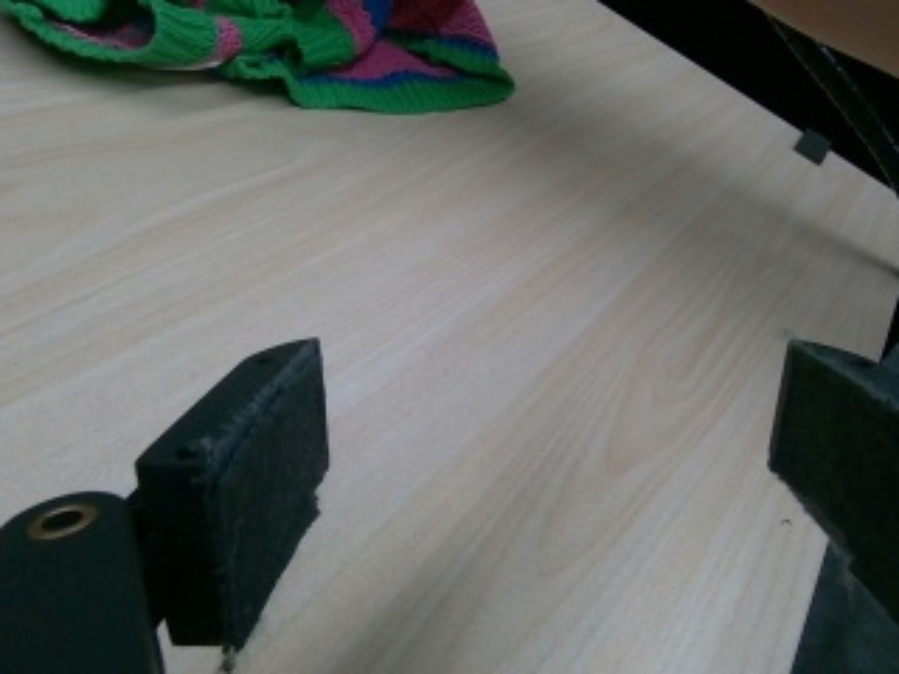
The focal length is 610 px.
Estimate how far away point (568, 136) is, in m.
0.313
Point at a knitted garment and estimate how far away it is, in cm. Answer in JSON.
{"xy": [366, 54], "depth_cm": 28.7}
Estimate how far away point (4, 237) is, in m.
0.170
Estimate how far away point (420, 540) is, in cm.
15.3
